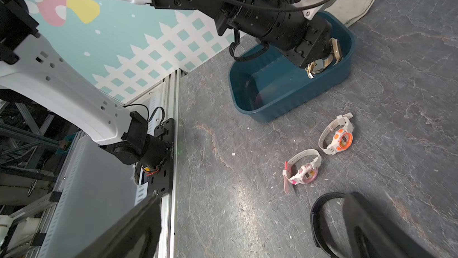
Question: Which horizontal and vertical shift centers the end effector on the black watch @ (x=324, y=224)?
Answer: The offset is 103 mm right and 178 mm down.

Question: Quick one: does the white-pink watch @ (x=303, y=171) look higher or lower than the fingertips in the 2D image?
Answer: In the 2D image, the white-pink watch @ (x=303, y=171) appears higher than the fingertips.

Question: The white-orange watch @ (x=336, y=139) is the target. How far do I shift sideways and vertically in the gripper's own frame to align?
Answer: The sideways and vertical offset from the gripper's axis to the white-orange watch @ (x=336, y=139) is 128 mm right and 88 mm down.

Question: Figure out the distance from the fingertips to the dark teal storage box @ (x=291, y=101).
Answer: Around 271 mm, I'd say.

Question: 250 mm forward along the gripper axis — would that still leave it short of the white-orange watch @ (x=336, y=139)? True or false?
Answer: False.

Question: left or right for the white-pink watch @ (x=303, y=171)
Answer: From what I can see, right.

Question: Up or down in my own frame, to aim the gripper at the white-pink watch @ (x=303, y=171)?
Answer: For pointing at the white-pink watch @ (x=303, y=171), the required vertical shift in the gripper frame is down.

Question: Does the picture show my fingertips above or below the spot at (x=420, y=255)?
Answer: The fingertips appear above the spot at (x=420, y=255) in the picture.

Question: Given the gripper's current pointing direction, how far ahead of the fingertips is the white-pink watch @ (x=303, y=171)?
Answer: Close to 148 mm.

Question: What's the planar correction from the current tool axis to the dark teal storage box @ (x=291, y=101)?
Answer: Aligning the claw with the dark teal storage box @ (x=291, y=101) in the gripper frame takes 73 mm right and 69 mm down.

